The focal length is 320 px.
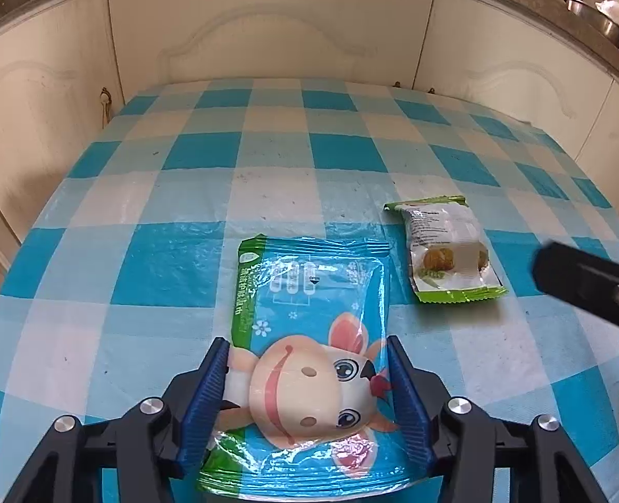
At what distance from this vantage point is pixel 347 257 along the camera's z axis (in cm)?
14.5

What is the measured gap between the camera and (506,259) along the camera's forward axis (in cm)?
18.0

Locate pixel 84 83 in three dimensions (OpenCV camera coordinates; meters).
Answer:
(-0.314, -0.242, 0.316)

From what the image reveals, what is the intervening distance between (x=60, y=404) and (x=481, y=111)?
519mm

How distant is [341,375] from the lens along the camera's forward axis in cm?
10.3

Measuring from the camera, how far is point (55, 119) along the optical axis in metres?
0.345

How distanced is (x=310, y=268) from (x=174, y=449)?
9.4cm

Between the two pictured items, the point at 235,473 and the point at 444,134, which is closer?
the point at 235,473

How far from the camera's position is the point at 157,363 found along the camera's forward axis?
11.8cm

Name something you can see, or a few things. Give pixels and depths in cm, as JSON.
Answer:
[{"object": "cartoon cow", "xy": [311, 387], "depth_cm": 9.8}, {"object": "green-and-white snack packet", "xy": [445, 247], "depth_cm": 15.7}, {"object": "blue-checked table", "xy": [156, 257], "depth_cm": 15.5}]

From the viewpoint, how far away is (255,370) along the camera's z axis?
0.337ft

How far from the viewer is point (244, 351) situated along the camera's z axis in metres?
0.111

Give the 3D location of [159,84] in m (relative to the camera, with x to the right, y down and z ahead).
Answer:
(-0.198, -0.224, 0.346)

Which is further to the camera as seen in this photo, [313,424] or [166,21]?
[166,21]

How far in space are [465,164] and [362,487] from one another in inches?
10.51

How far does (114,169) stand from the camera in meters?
0.207

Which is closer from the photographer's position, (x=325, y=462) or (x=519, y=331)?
(x=325, y=462)

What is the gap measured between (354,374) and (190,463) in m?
0.063
